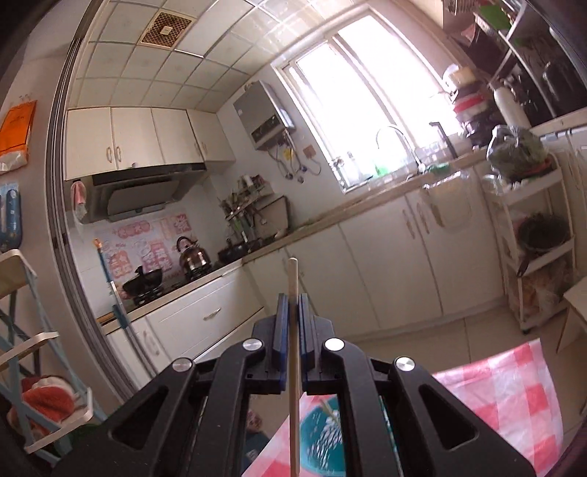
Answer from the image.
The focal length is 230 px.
Query: What's the camera's distance to the spot at pixel (x=198, y=356) (metres)?
Result: 1.07 m
Query: what is distance of the spot at pixel (x=178, y=104) to the camera
Answer in metres.
Result: 1.55 m
Query: How much further away from here is the spot at pixel (x=300, y=259) than the spot at pixel (x=352, y=215) (metres)?
Result: 0.23 m
Query: Which one is less deep in the scene, the spot at pixel (x=248, y=280) or the spot at pixel (x=224, y=308)?
Result: The spot at pixel (x=224, y=308)
Query: Looking at this photo, what's the depth of the spot at pixel (x=164, y=80) (metres)?
Result: 1.19 m
